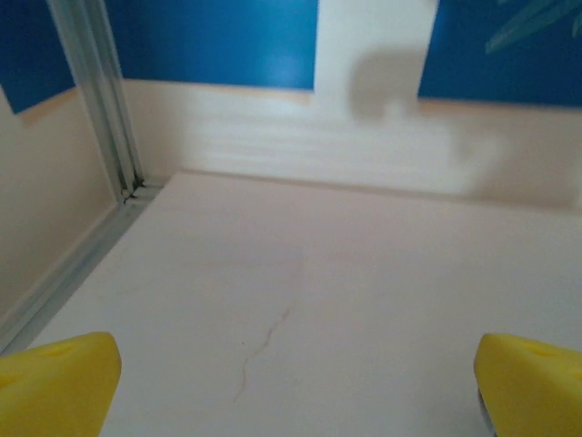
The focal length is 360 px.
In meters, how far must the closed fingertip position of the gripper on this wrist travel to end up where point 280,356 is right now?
0.21

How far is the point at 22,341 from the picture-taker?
30.3 centimetres

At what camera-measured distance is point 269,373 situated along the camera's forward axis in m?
0.28

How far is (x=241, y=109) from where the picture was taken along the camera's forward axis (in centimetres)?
46.5

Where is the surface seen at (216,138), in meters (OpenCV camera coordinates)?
(-0.103, -0.110, 0.495)

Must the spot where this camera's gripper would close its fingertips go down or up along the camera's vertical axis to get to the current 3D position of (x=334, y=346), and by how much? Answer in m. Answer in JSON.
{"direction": "down", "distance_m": 0.072}

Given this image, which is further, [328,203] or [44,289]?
[328,203]

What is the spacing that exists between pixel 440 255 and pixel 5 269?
448mm

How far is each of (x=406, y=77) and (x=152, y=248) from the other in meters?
0.35

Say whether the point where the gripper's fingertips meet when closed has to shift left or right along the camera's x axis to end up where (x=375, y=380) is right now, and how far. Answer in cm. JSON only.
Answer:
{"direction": "right", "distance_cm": 6.3}

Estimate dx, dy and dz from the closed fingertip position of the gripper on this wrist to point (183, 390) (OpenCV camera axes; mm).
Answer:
(-82, 93, 172)

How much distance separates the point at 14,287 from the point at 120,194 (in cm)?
18.5

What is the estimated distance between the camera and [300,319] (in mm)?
321

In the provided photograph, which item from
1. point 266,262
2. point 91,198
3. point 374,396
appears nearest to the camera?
point 374,396

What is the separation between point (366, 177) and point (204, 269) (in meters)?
0.26

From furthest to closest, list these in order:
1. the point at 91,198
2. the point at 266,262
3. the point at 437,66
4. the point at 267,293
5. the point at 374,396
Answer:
the point at 91,198 → the point at 437,66 → the point at 266,262 → the point at 267,293 → the point at 374,396

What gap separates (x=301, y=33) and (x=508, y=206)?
0.35 meters

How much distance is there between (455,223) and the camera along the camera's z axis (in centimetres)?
43.9

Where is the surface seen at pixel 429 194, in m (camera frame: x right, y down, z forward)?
(0.190, -0.033, 0.492)

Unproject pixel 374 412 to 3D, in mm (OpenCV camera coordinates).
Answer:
(59, 140, 255)

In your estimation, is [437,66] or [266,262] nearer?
[266,262]

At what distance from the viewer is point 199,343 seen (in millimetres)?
298

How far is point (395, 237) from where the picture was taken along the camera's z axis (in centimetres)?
41.5

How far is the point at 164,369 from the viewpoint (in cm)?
27.8

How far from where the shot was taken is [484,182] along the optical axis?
47.3 centimetres

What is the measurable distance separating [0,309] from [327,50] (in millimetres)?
429
